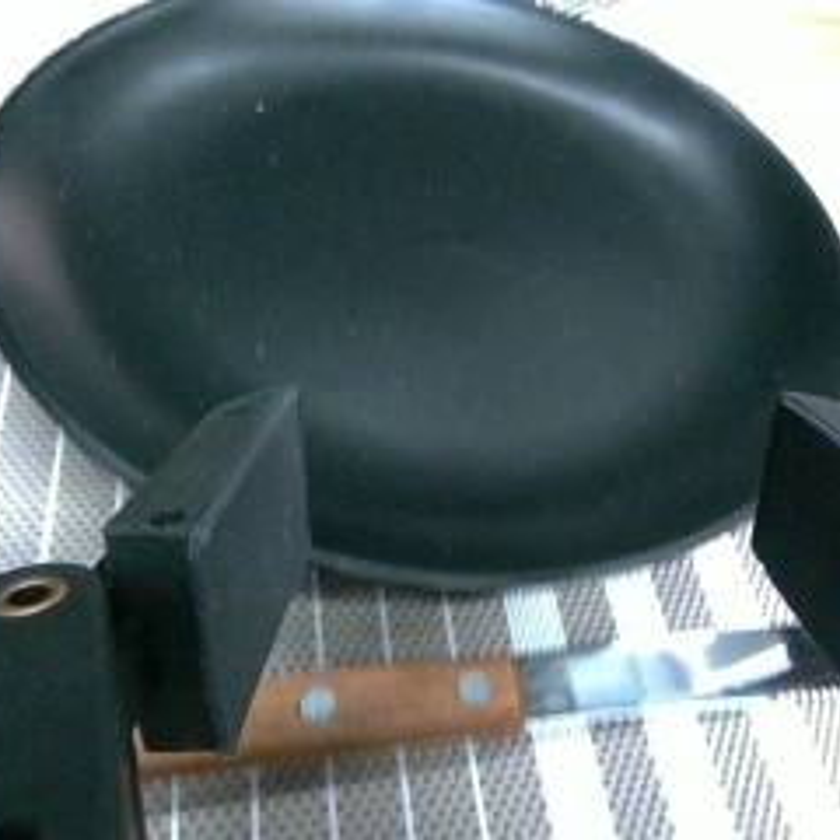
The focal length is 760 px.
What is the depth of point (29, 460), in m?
0.156
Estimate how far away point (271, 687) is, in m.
0.127
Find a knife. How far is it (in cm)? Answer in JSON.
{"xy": [344, 708], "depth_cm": 12.8}
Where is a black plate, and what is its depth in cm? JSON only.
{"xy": [407, 204], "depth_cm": 21.2}
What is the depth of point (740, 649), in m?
0.155
